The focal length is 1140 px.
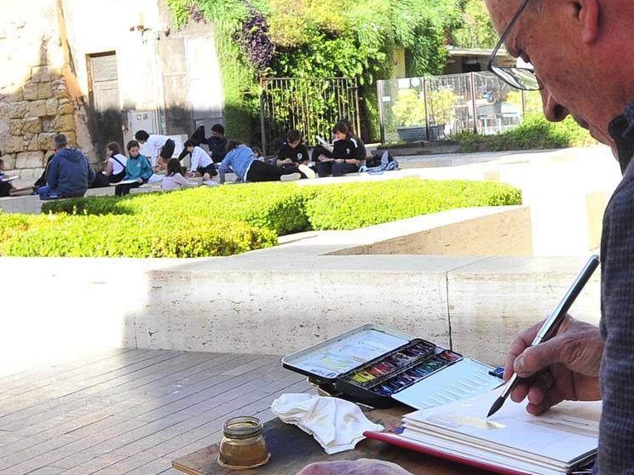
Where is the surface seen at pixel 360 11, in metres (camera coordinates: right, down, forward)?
(1.04, -5.39, 26.82)

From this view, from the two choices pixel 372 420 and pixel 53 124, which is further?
pixel 53 124

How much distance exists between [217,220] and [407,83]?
18751mm

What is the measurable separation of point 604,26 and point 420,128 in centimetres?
2558

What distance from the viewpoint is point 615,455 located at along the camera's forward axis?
4.16ft

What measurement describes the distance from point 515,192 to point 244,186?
2.95 m

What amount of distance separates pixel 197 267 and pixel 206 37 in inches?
723

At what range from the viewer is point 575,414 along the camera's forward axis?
1916mm

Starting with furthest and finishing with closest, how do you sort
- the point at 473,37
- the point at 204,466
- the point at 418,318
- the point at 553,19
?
1. the point at 473,37
2. the point at 418,318
3. the point at 204,466
4. the point at 553,19

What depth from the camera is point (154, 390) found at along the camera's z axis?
5938 millimetres

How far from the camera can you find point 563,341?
1924 mm

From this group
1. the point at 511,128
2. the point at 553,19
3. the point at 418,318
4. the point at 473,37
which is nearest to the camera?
the point at 553,19

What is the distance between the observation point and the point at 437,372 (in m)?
2.18

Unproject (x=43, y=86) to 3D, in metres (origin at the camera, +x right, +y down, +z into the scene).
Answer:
(-6.32, -3.51, 26.39)

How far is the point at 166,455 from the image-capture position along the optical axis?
4844 millimetres

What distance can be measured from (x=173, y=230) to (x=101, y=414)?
238 cm

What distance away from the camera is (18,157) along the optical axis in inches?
1055

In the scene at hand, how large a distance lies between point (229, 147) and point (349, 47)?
5.02m

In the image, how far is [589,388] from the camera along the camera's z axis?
1977 mm

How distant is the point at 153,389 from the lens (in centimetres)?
596

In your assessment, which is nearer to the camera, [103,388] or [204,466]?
[204,466]

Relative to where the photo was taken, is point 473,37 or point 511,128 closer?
point 511,128

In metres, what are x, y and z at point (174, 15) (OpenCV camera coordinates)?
(-3.11, -4.83, 24.64)
